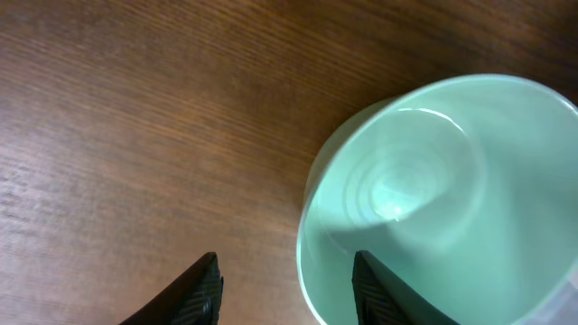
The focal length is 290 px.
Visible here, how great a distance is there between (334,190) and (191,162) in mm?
69

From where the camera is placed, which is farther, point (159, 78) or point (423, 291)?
point (423, 291)

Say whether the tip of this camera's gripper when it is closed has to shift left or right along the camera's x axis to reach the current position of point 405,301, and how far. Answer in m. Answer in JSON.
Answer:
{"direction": "right", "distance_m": 0.026}

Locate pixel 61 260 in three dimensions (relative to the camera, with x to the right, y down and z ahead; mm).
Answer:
(-112, 48, 143)

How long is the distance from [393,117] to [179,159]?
99mm

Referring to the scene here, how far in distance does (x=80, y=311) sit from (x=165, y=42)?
145 mm

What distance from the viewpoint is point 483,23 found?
0.435ft

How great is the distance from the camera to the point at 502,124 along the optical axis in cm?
12.2

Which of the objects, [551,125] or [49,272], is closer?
[551,125]

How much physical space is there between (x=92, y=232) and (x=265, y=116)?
0.101m

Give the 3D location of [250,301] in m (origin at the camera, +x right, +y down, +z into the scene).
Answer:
(-0.022, 0.078, 0.164)

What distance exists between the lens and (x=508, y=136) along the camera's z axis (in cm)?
12.5

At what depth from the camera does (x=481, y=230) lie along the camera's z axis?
0.144 m

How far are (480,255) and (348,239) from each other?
6.4 cm

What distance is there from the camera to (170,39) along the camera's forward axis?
0.389 ft

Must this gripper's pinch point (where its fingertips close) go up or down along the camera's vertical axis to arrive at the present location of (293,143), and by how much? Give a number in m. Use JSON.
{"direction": "up", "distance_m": 0.043}

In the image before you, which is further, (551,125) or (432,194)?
(432,194)

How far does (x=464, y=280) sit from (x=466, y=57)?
10.7 centimetres

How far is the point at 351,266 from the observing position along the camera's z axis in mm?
149

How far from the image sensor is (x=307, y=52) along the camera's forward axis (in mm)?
127

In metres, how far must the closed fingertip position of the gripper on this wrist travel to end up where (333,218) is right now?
0.057

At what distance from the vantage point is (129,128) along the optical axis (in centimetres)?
12.8

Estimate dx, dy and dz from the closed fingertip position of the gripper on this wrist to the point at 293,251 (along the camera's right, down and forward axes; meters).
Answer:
(0.003, 0.014, 0.062)

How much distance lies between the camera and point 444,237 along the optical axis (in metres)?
0.150

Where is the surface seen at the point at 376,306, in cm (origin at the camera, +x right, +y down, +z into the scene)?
(2.2, 3.6, 7.3)
